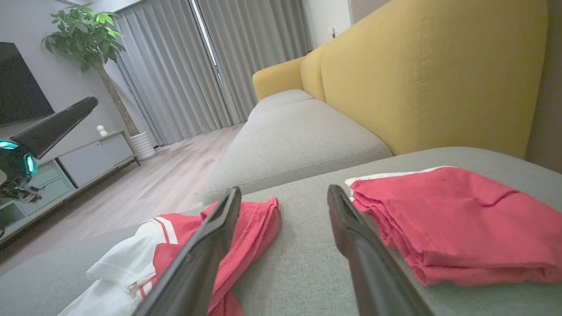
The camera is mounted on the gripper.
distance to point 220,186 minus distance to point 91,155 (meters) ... -1.56
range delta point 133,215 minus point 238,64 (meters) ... -1.88
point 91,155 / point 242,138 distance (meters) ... 2.15
